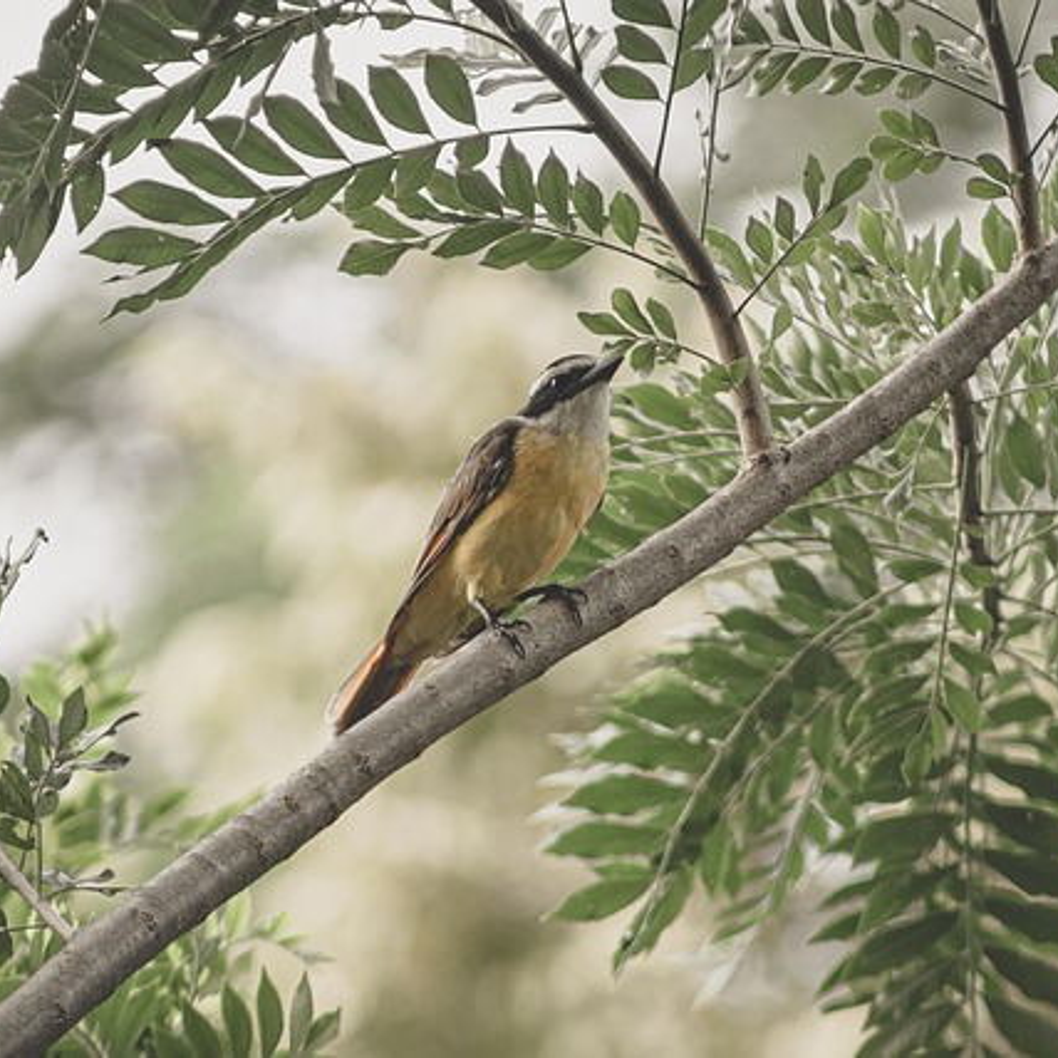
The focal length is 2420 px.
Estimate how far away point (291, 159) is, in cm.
82.9
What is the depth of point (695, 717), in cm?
99.8
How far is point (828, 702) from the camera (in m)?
1.005
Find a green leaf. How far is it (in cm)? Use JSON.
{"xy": [1044, 922], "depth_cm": 98.7}
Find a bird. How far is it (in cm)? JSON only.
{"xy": [499, 529], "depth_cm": 108.3}
